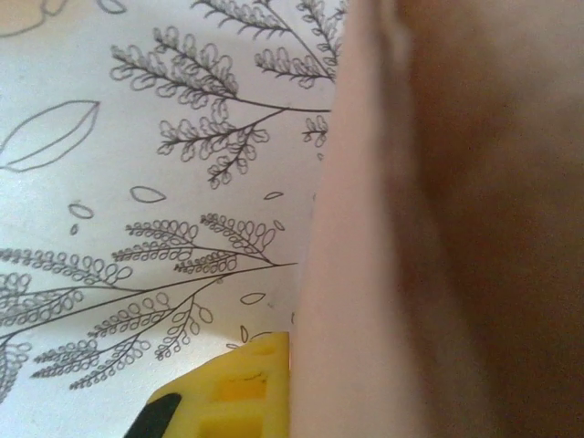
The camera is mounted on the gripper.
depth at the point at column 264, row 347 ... 81 mm
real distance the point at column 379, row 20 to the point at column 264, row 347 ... 86 mm
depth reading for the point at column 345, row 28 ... 88 mm
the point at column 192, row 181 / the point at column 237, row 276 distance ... 27 mm
